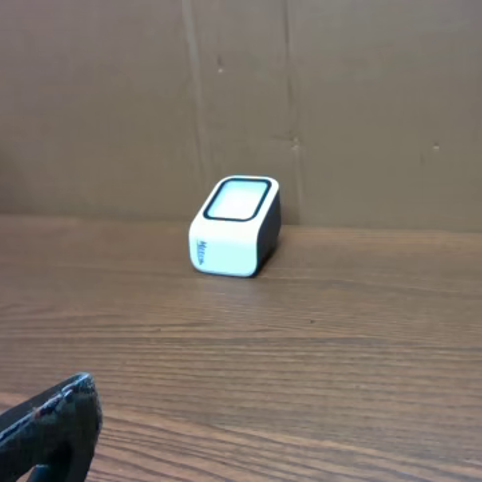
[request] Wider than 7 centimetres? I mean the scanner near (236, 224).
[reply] yep
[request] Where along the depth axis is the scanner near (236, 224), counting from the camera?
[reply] approx. 51.6 centimetres
